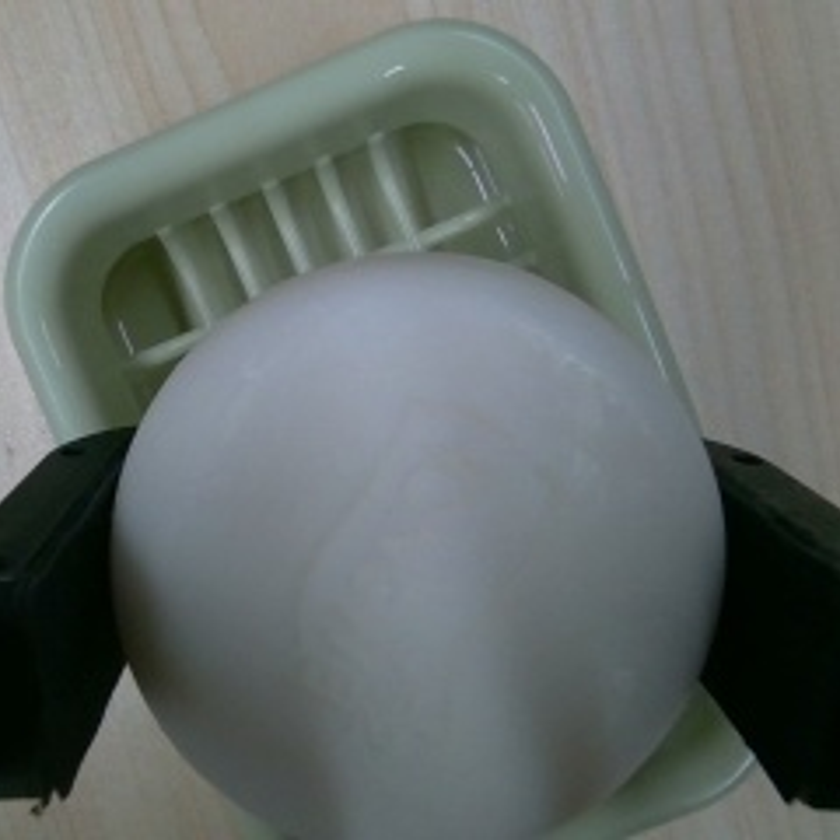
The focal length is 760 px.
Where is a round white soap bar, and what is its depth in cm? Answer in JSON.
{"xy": [418, 551], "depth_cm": 6.6}
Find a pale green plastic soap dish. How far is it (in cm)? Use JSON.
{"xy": [407, 148], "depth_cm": 11.7}
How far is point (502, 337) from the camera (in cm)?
6.7
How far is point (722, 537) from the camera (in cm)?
7.6
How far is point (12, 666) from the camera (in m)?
0.065
